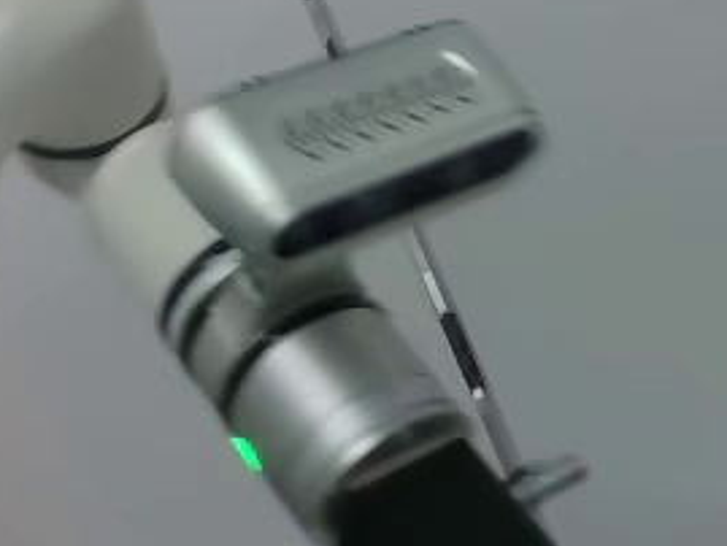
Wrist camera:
### If I drew a straight line from point x=187, y=406 to point x=560, y=458, how long would it be?
Options: 0.191m | 0.095m
0.191m

### Depth of point x=52, y=450 from the viewer?
Options: 1.727m | 0.837m | 0.405m
0.837m

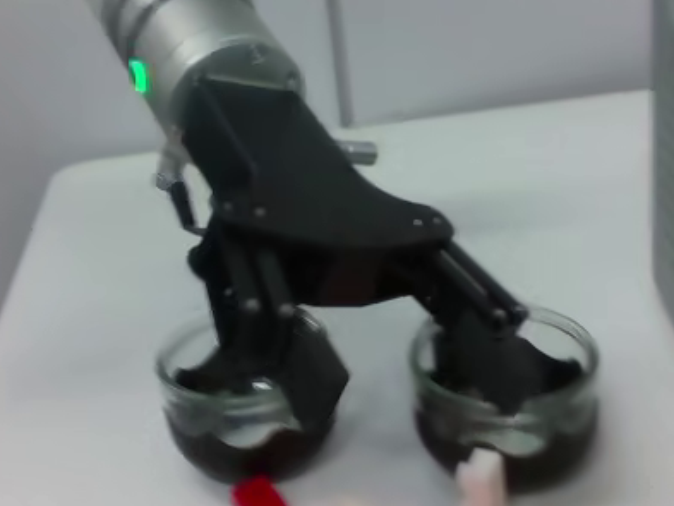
### If I drew a straight line from point x=575, y=453 to point x=163, y=460, how long would it be?
Options: 0.314m | 0.566m | 0.174m
0.174m

### Depth of point x=647, y=91 from the viewer?
Options: 0.781m | 1.584m | 3.215m | 6.522m
0.781m

